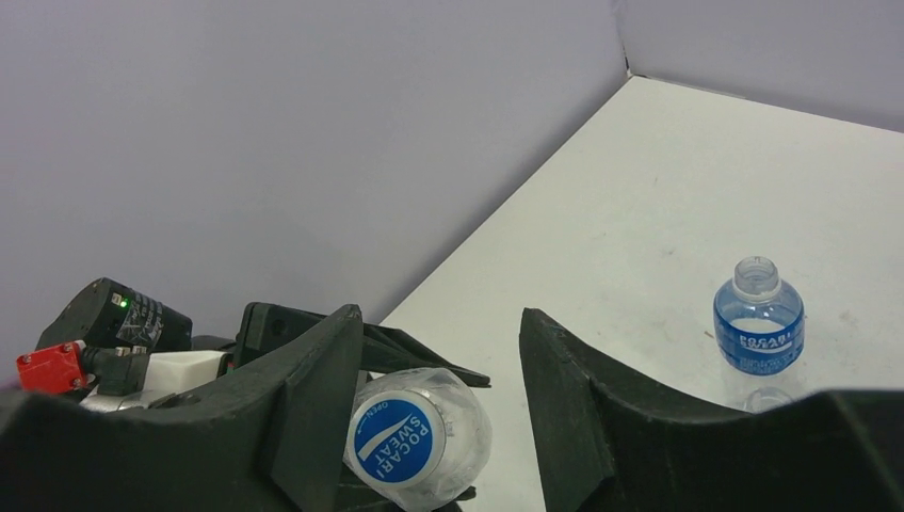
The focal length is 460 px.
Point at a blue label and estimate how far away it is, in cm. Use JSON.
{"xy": [393, 436], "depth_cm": 14.9}
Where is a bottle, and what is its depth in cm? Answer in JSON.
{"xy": [758, 304], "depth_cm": 34.7}
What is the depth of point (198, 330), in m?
0.616
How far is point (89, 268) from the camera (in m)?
0.509
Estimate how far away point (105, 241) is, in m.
0.506
